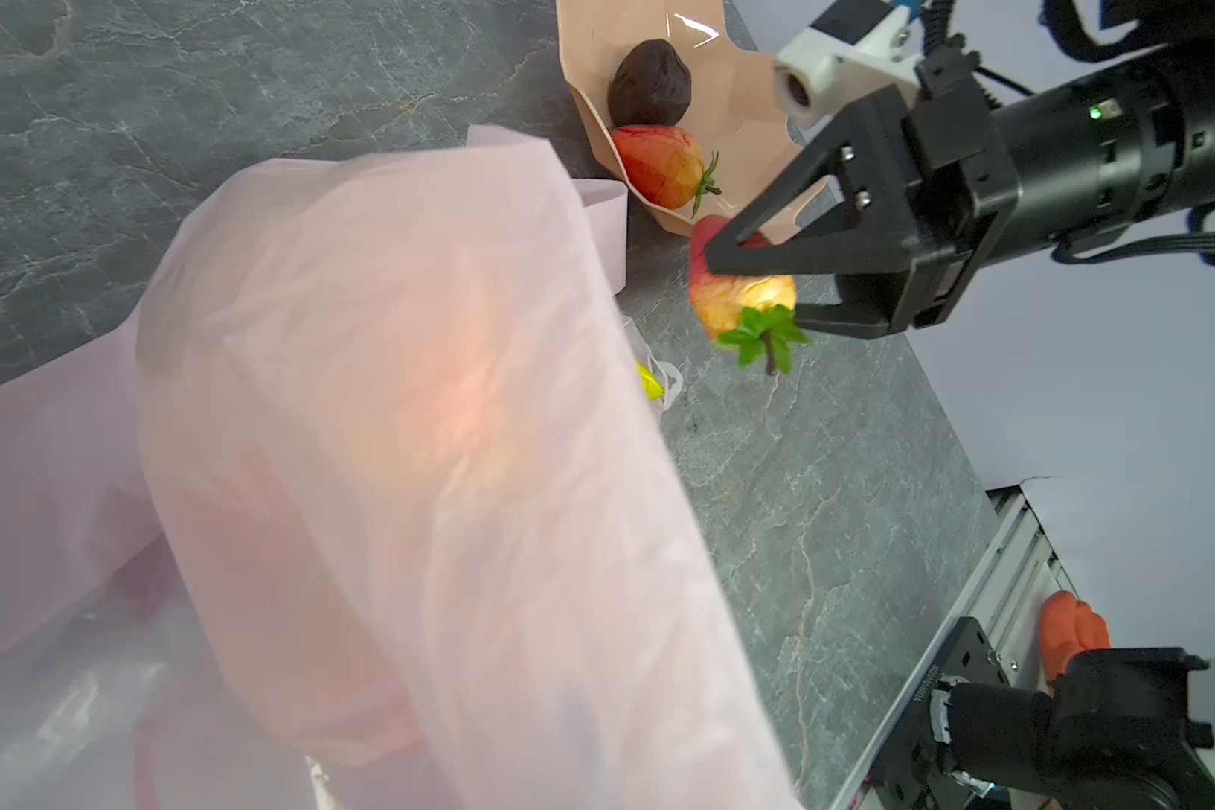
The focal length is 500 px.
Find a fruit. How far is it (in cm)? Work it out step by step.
Pixel: (647, 97)
Opposite edges: (610, 84), (690, 80)
Apparent span = sqrt((690 - 610)^2 + (84 - 80)^2) = 80 px
True span: about 6.0 cm
Distance = focal length * true span / apparent span = 500 * 6.0 / 80 = 37.5 cm
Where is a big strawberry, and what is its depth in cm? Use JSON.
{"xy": [742, 306], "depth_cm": 23.7}
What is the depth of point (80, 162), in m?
0.23
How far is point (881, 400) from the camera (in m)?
0.49
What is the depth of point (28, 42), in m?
0.23
